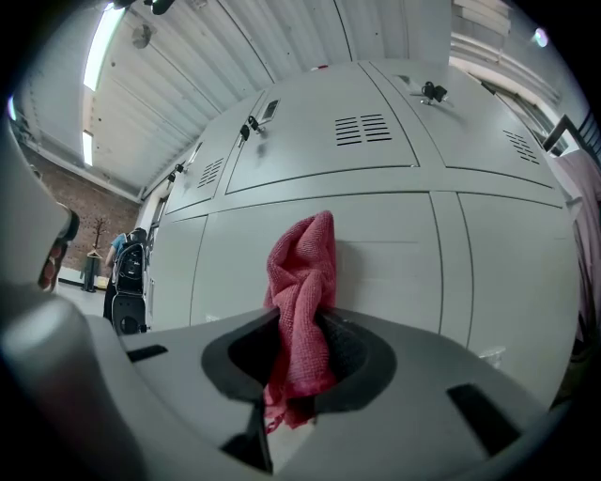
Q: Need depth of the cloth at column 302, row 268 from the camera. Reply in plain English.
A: Along the camera's viewing axis, the cloth at column 302, row 268 is 103 millimeters out.
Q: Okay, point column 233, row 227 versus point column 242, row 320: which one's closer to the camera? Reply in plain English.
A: Between point column 233, row 227 and point column 242, row 320, the lens is nearest to point column 242, row 320.
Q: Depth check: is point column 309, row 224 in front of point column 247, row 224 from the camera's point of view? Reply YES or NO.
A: YES
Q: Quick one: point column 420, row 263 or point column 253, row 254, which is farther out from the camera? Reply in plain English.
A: From the camera's viewpoint, the farther of point column 253, row 254 and point column 420, row 263 is point column 253, row 254.
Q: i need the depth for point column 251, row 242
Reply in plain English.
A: The distance from the camera to point column 251, row 242 is 159 millimeters.
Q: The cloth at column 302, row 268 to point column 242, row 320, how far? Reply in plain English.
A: The Euclidean distance from the cloth at column 302, row 268 to point column 242, row 320 measures 54 millimeters.
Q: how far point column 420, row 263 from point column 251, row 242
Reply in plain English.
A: Point column 420, row 263 and point column 251, row 242 are 166 millimeters apart.
